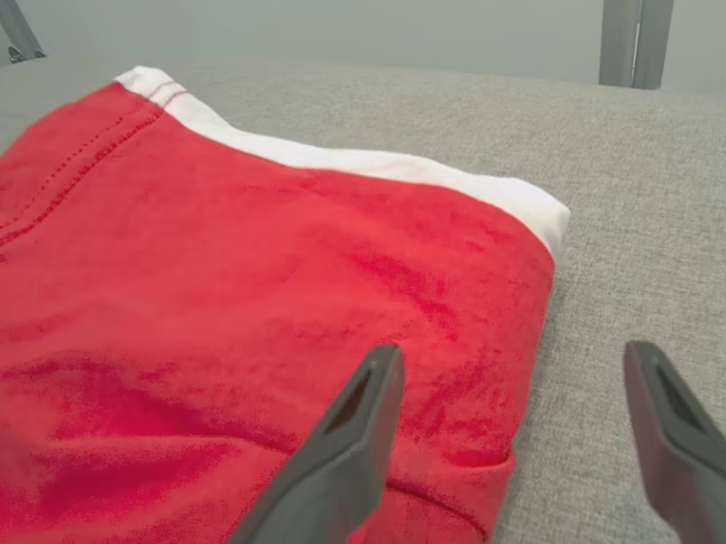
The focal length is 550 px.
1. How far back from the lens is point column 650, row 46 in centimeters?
57.6
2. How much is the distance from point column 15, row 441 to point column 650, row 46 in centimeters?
65.8
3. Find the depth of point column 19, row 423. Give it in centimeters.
12.2
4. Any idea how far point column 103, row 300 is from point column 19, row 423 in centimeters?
3.3
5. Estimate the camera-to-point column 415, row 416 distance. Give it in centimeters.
12.5
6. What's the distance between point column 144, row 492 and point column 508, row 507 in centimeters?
8.1
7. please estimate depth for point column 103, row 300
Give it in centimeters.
14.4
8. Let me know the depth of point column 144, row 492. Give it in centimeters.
11.4
